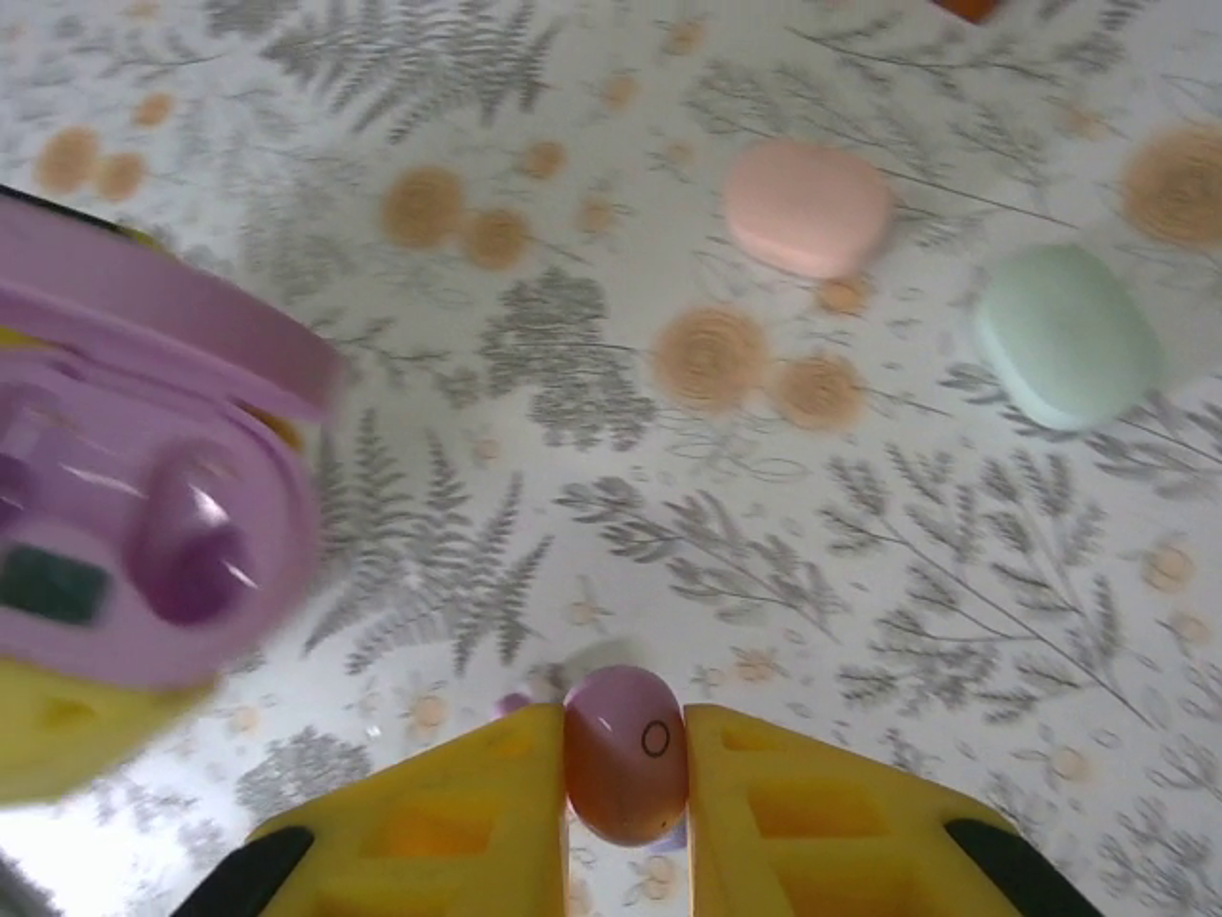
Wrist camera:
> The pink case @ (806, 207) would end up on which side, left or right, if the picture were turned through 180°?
left
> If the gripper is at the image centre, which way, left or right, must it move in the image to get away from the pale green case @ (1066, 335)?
left
